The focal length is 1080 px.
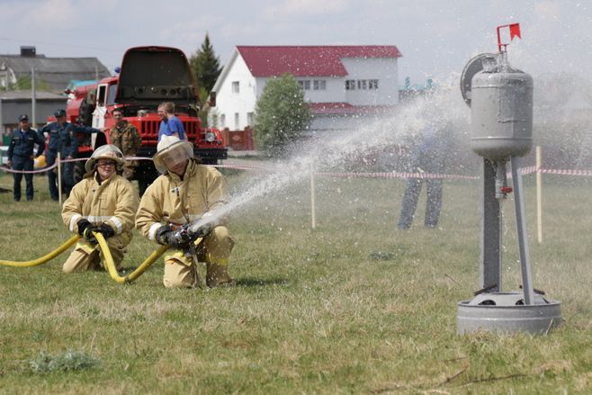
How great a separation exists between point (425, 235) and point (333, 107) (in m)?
58.7

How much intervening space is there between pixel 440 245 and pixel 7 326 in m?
7.27

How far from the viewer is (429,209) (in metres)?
16.5

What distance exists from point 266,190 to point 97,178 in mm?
2916

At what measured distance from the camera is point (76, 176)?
76.6 feet

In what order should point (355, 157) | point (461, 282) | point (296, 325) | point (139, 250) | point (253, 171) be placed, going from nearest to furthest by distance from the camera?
1. point (296, 325)
2. point (461, 282)
3. point (139, 250)
4. point (355, 157)
5. point (253, 171)

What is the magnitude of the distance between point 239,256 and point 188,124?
10343mm

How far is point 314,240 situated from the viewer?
14.5 m

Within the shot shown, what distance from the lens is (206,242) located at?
1015cm

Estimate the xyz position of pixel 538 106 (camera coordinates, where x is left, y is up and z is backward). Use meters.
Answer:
(-4.22, 1.58, -18.80)

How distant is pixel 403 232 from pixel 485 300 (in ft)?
28.2

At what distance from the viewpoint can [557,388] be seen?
535 centimetres

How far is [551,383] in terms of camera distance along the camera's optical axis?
548cm

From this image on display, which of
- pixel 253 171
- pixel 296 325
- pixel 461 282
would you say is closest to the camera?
pixel 296 325

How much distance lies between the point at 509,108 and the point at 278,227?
10071 mm

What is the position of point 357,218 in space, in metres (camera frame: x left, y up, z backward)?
(-1.05, -0.35, -18.39)

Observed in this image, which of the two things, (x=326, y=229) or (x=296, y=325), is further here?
(x=326, y=229)

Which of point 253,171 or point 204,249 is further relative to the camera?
point 253,171

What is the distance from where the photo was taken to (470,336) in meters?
6.67

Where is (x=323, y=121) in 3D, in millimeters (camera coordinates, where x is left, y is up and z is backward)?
(-1834, 5113, -72125)

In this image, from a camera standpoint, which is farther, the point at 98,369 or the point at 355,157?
the point at 355,157

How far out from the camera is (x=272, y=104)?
64.9 m

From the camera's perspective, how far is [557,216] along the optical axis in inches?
733
